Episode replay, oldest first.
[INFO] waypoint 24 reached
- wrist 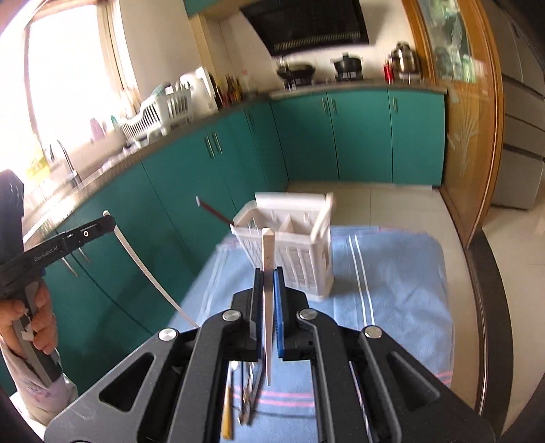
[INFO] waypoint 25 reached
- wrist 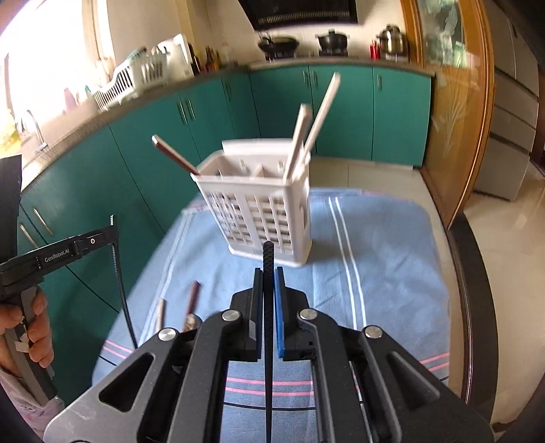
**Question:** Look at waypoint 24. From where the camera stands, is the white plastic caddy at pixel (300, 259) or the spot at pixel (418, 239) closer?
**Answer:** That's the white plastic caddy at pixel (300, 259).

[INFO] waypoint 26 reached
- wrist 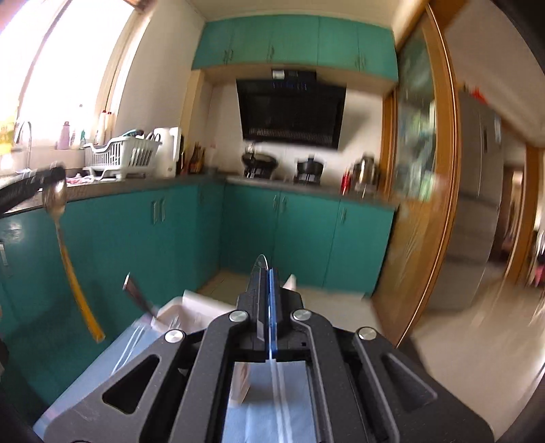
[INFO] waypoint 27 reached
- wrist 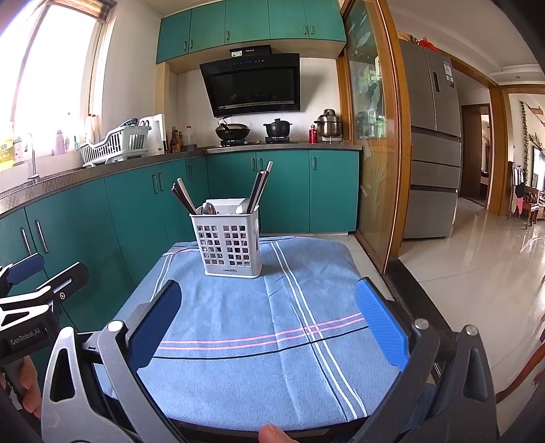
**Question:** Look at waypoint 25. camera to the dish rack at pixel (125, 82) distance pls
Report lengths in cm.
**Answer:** It's about 56.1 cm away.

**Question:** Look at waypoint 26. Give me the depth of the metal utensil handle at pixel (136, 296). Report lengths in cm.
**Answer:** It's 22.3 cm away.

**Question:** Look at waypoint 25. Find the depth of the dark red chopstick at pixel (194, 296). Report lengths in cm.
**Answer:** 30.6 cm from the camera.

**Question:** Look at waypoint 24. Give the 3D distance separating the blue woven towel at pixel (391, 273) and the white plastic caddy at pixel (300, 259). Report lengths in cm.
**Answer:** Roughly 19.8 cm in a straight line.

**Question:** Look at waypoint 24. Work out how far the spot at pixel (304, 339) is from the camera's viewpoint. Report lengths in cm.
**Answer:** Looks like 7.0 cm.

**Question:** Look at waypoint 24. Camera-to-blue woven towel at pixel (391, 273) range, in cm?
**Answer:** It's roughly 34.3 cm from the lens.

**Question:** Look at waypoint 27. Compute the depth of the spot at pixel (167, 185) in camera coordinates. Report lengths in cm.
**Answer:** 108.3 cm or so.

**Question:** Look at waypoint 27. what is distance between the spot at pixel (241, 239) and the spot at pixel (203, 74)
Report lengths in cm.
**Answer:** About 186.7 cm apart.

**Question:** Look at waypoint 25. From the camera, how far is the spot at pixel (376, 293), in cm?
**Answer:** The camera is 25.8 cm from the spot at pixel (376, 293).

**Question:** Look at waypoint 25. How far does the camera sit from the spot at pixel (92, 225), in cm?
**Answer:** Roughly 46.8 cm.

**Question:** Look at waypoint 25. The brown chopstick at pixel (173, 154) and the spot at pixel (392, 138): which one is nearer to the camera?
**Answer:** The brown chopstick at pixel (173, 154) is closer to the camera.

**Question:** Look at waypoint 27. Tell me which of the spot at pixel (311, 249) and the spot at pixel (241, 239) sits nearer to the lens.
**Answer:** The spot at pixel (241, 239) is in front.

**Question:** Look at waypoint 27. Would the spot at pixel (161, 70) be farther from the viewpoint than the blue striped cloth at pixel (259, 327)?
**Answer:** yep

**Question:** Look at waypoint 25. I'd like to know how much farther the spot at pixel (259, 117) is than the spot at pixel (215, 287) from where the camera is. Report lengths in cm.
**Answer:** About 113.3 cm.

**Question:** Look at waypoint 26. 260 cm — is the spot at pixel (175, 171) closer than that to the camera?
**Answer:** yep

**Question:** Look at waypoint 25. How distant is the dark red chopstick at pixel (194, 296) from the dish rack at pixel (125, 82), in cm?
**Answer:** It comes to 87.5 cm.

